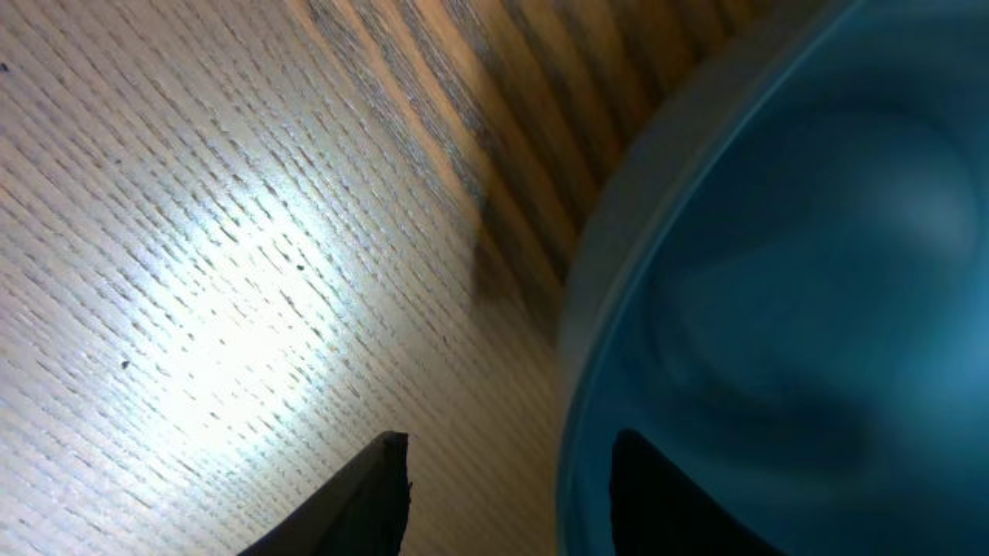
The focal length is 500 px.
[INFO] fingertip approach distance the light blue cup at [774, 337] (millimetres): 46
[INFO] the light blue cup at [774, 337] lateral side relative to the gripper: right
